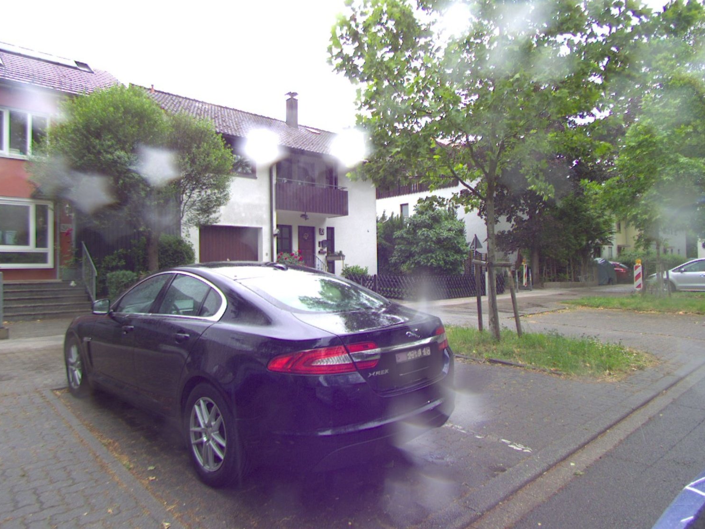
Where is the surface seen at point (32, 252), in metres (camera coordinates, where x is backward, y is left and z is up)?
(-13.90, 9.90, 0.36)

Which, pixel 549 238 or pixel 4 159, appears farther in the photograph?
pixel 549 238

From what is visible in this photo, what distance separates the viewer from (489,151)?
781cm

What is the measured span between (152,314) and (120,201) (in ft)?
23.4

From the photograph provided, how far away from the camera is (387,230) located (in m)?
30.8

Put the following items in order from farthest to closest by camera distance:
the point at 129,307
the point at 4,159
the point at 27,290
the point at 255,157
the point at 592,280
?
the point at 592,280, the point at 255,157, the point at 4,159, the point at 27,290, the point at 129,307

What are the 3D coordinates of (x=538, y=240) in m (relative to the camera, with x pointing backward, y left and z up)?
(-23.54, -9.03, 1.13)

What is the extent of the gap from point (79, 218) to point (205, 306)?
11.4 metres

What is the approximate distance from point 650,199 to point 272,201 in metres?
12.3

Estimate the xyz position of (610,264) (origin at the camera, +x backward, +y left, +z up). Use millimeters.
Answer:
(-30221, -15948, 20)

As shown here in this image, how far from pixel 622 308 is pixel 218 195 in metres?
12.5

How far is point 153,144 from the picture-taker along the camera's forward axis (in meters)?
12.0

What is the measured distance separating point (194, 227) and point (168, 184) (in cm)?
482

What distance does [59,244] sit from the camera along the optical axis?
14.5 meters

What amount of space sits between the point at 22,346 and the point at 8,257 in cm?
783

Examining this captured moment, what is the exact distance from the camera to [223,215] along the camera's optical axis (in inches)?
624

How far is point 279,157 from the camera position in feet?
62.6

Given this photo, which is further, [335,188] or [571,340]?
[335,188]

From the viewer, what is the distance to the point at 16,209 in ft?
44.8

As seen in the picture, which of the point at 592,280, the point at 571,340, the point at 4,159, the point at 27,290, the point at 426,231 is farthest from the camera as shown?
the point at 592,280

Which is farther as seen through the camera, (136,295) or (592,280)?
(592,280)

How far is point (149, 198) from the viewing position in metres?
10.3

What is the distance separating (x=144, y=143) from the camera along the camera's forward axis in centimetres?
1067
